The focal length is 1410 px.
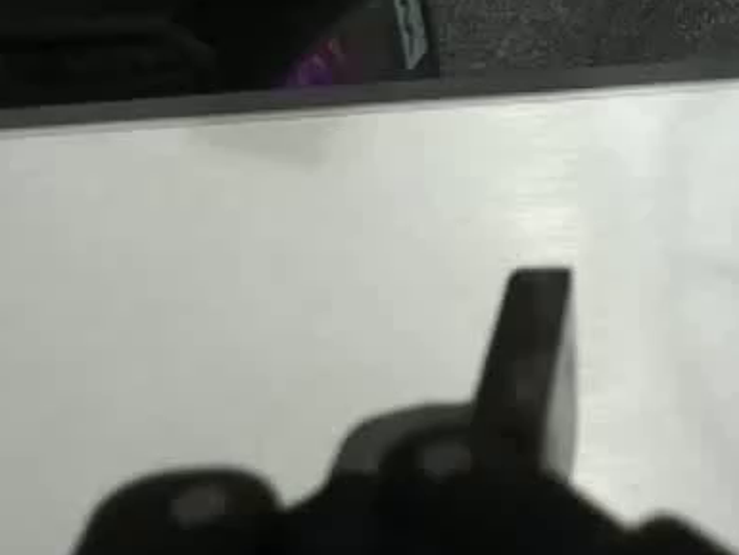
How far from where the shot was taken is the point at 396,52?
1248mm

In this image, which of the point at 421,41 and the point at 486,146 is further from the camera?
the point at 421,41

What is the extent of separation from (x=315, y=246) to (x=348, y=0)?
0.59 m

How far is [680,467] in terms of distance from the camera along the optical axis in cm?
55.7

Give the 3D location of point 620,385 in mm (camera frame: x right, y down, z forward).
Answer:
(98, 43, 549)

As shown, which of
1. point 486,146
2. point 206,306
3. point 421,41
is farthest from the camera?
point 421,41

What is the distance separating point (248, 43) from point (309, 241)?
374mm

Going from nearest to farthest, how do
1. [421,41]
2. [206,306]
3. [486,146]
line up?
[486,146], [206,306], [421,41]

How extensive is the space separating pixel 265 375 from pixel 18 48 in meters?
0.39

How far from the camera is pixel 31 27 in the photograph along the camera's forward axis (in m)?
0.91

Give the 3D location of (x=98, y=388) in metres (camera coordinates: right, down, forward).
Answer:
(-0.107, 0.044, 0.623)

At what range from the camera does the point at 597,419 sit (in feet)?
1.83

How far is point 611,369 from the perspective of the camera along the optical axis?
21.58 inches

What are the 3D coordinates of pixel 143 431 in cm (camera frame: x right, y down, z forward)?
(-9.0, 6.2, 62.6)

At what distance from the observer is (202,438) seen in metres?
0.62

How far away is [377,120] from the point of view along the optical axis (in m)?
0.53

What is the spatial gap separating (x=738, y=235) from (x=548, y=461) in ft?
1.31

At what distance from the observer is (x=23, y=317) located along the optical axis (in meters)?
0.62

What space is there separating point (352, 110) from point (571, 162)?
0.277 ft

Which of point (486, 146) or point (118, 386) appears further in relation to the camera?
point (118, 386)

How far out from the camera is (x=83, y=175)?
0.58 meters

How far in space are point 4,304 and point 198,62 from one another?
28.3cm
